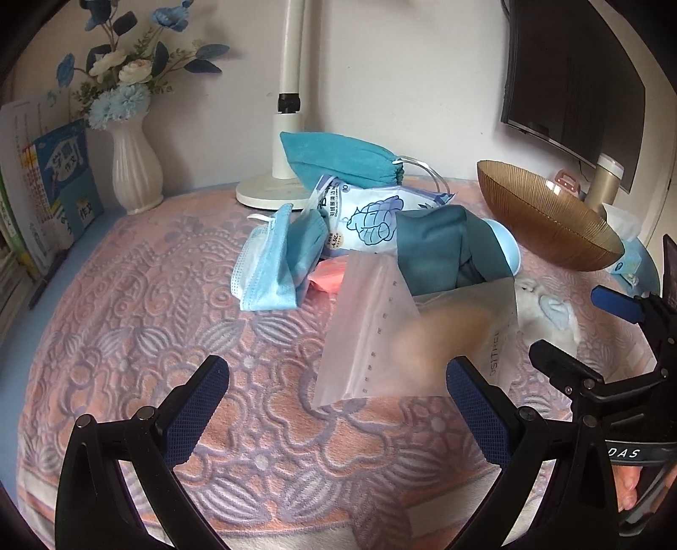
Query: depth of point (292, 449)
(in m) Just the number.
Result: 0.118
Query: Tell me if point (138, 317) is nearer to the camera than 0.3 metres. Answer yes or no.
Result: yes
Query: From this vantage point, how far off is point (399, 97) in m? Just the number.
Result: 0.363
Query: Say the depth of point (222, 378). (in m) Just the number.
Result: 0.095
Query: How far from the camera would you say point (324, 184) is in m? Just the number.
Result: 0.242
